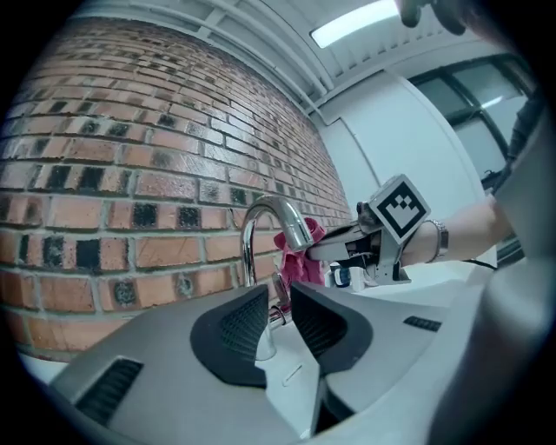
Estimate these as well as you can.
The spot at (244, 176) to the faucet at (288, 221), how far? 29.1 centimetres.
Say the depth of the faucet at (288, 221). 12.0 centimetres.
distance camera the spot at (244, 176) 35.6 centimetres.
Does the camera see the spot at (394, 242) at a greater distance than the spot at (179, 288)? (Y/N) N.
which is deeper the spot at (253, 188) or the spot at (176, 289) The spot at (253, 188).
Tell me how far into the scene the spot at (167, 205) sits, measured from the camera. 19.3 centimetres.
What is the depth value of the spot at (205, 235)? 23.5 centimetres.
